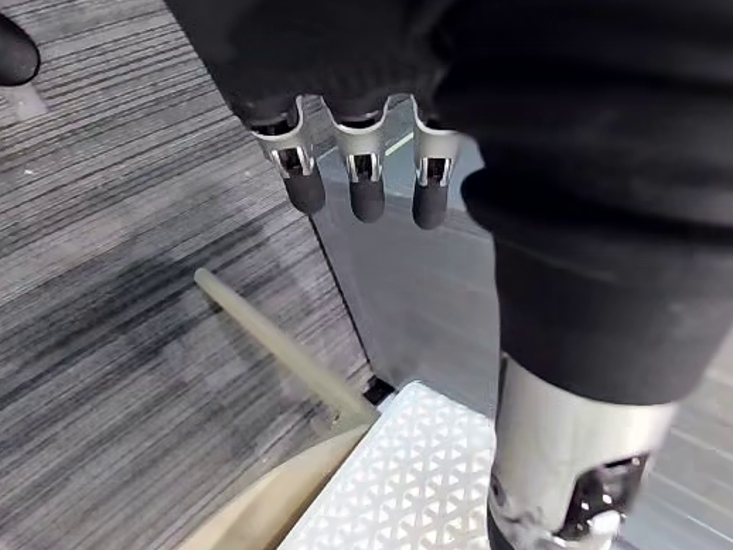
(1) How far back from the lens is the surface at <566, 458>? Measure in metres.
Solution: Approximately 0.069m.
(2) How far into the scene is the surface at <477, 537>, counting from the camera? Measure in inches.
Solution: About 9.7in from the camera.
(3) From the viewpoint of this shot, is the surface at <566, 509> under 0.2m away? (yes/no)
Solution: Yes
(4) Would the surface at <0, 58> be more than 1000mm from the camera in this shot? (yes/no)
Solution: No
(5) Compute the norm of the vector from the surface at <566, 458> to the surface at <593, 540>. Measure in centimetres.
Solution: Around 2.2cm, point to point.
